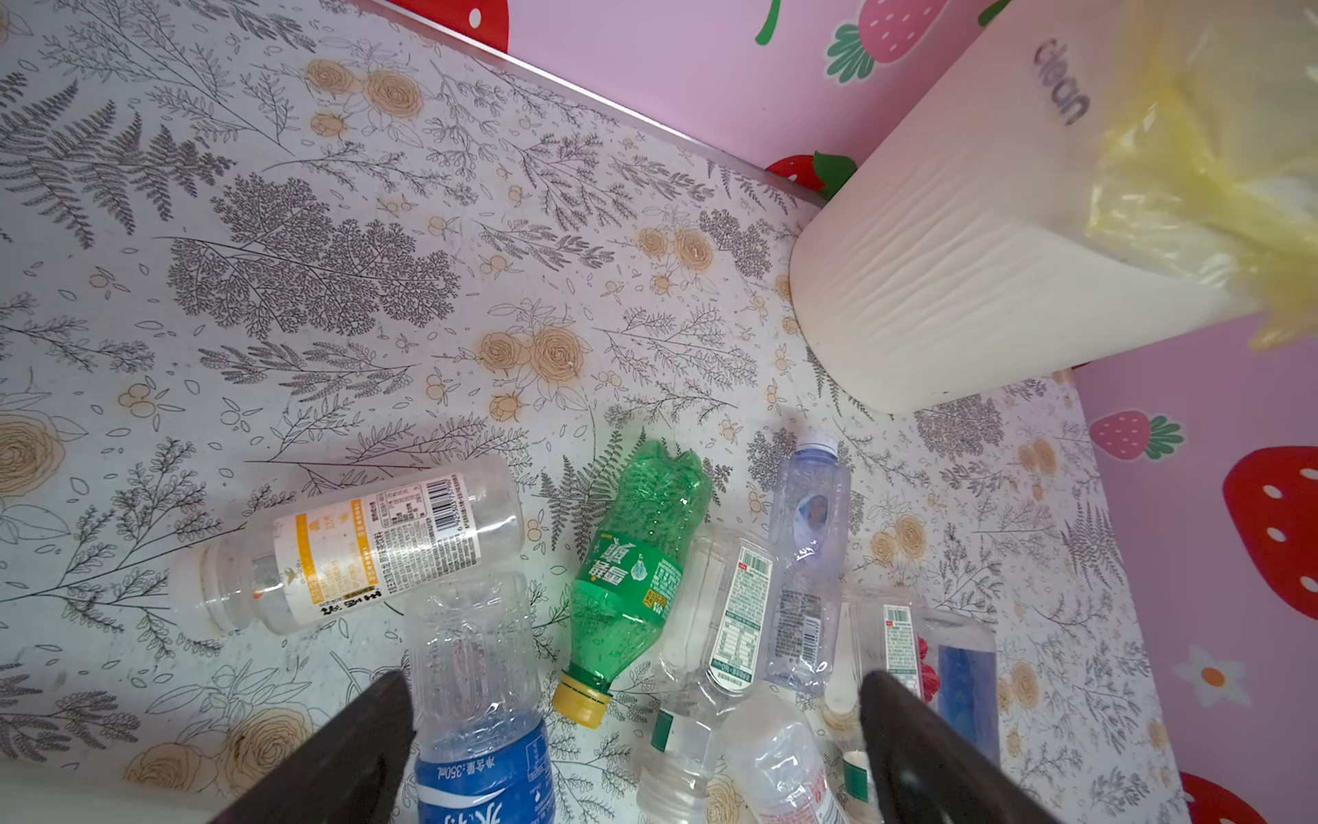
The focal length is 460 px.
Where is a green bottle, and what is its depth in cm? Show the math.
Pixel: (625, 588)
Edges: (581, 567), (671, 601)
Size in the image = sqrt((671 - 581)^2 + (601 - 567)^2) = 96 px
Physical size ≈ 5.6 cm
Depth = focal length * physical size / size in the image = 460 * 5.6 / 96 = 26.8 cm
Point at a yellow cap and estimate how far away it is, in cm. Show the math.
Pixel: (583, 705)
Edges: (555, 690), (605, 714)
Size in the image = sqrt((605 - 555)^2 + (714 - 690)^2) = 55 px
Physical size ≈ 3.0 cm
Depth = focal length * physical size / size in the image = 460 * 3.0 / 55 = 25.1 cm
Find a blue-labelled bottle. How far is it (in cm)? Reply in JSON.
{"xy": [482, 762], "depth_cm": 21.1}
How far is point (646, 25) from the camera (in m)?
0.398
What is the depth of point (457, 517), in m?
0.238
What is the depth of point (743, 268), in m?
0.446
